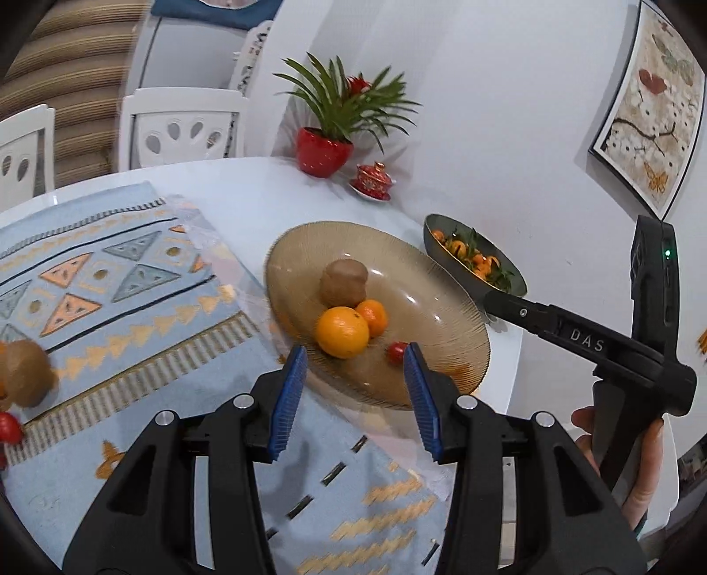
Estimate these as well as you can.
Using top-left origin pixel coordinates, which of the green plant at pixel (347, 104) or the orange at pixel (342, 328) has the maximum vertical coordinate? The orange.
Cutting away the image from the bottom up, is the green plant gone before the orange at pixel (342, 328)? No.
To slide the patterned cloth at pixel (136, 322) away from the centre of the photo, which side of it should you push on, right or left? Right.
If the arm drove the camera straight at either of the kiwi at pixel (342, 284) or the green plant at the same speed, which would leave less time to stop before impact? The kiwi.
